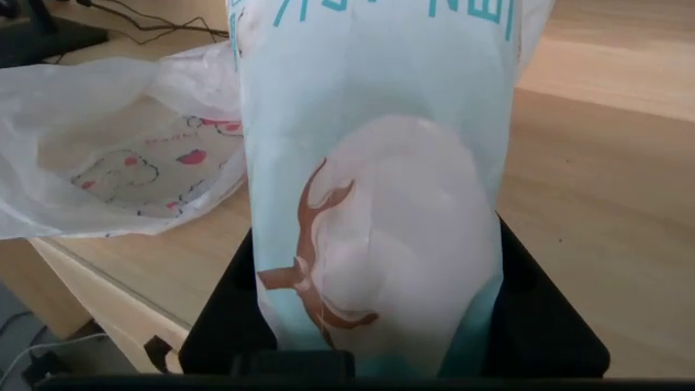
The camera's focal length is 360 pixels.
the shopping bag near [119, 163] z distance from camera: 40.2 centimetres
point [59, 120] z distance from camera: 41.8 centimetres
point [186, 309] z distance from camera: 27.6 centimetres
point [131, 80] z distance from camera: 47.0 centimetres
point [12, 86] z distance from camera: 37.2 centimetres
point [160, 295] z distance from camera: 28.3 centimetres
